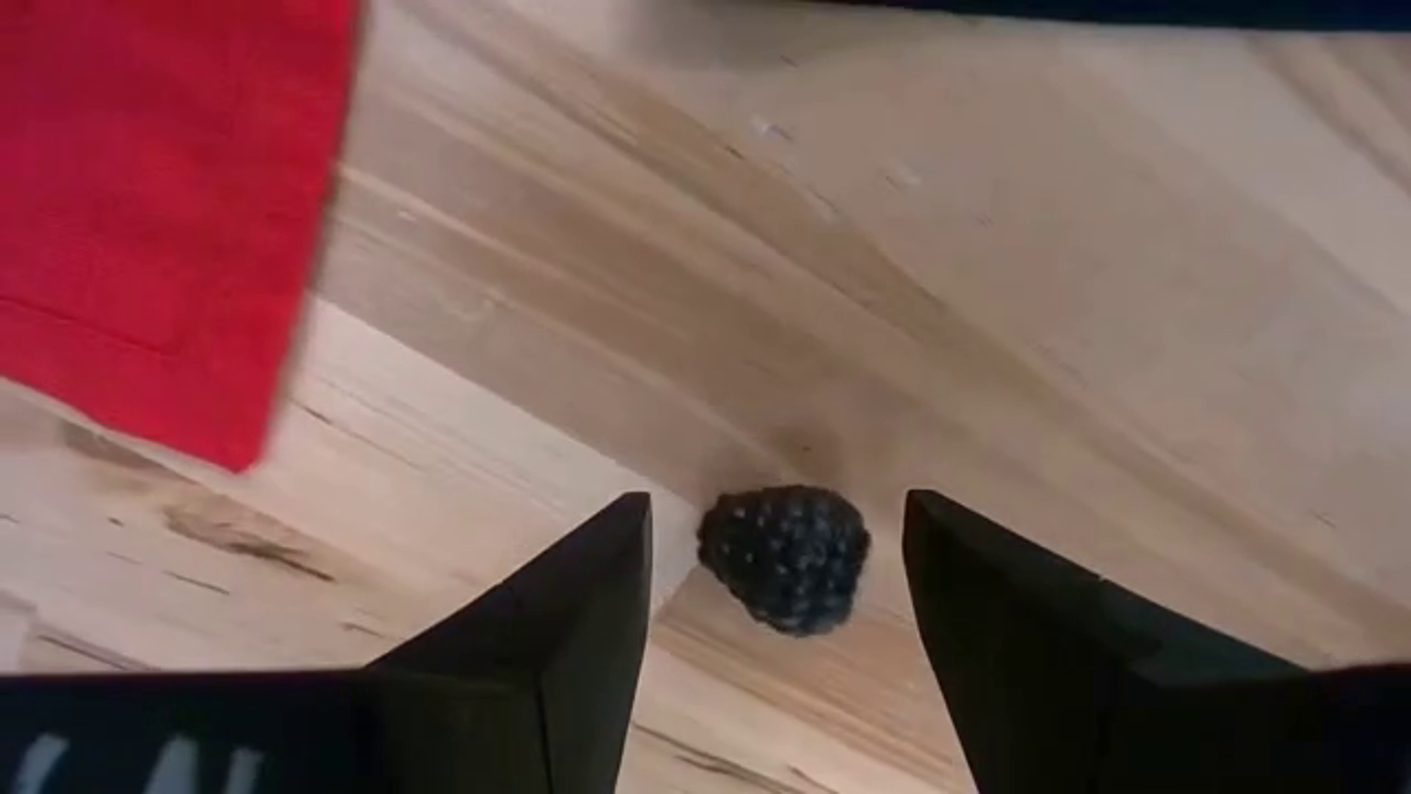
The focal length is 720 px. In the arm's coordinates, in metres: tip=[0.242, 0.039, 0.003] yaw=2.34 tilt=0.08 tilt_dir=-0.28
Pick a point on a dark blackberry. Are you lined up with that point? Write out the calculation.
Dark blackberry: at (785, 561)
Going straight down, the gripper lands at: (789, 498)
Error right in the picture: about -0.001 m
Error up in the picture: about -0.009 m
Picture right, in the arm's axes = (cos(yaw), sin(yaw)) = (cos(2.34), sin(2.34)) = (-0.696, 0.718)
Picture up, in the arm's axes = (-sin(yaw), cos(yaw)) = (-0.718, -0.696)
Move = error right * picture right + error up * picture up = -0.001 * (-0.696, 0.718) + (-0.009) * (-0.718, -0.696) = (0.007, 0.006) m
Target = tip + move = (0.242, 0.039) + (0.007, 0.006) = (0.249, 0.045) m
Distance to move = sqrt(0.007^2 + 0.006^2) = 0.009 m
Lined up (within 0.02 m)? 0.009 < 0.02, so yes
